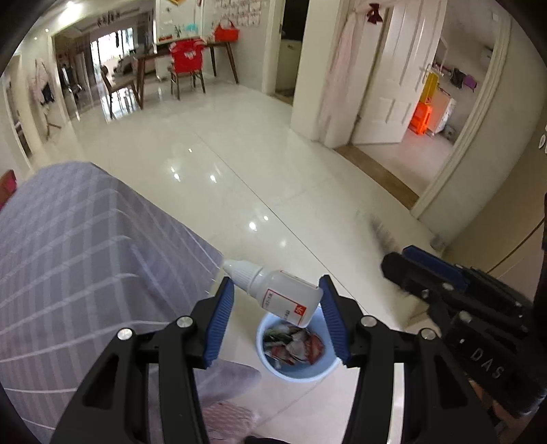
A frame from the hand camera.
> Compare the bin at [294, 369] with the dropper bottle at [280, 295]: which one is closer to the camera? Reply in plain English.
The nearer one is the dropper bottle.
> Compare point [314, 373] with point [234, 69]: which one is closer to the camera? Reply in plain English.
The nearer one is point [314, 373].
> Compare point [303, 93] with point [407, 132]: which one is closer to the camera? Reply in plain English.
The nearer one is point [303, 93].
